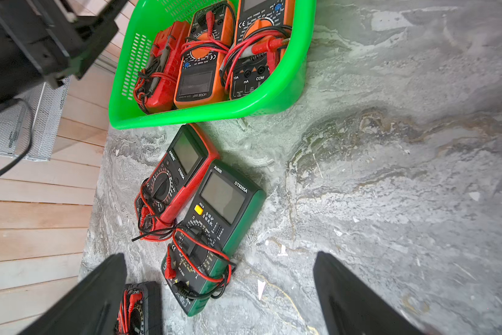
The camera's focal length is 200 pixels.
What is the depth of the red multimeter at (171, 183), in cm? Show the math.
Actual size ≈ 19.2 cm
Opposite edges: (139, 238), (203, 132)
Size in the image = sqrt((203 - 139)^2 + (238 - 132)^2) = 124 px
Depth = focal length * actual size / size in the image = 200 * 19.2 / 124 = 31.0 cm
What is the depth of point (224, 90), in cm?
27.8
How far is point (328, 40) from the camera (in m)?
0.24
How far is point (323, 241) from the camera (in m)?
0.20
